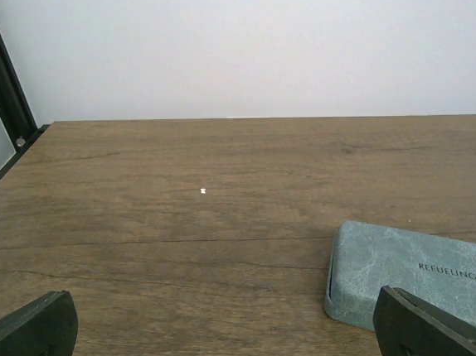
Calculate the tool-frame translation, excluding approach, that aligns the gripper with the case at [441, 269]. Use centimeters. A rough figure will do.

right: 13cm, then down: 5cm

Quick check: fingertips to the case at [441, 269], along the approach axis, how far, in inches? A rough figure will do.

3in

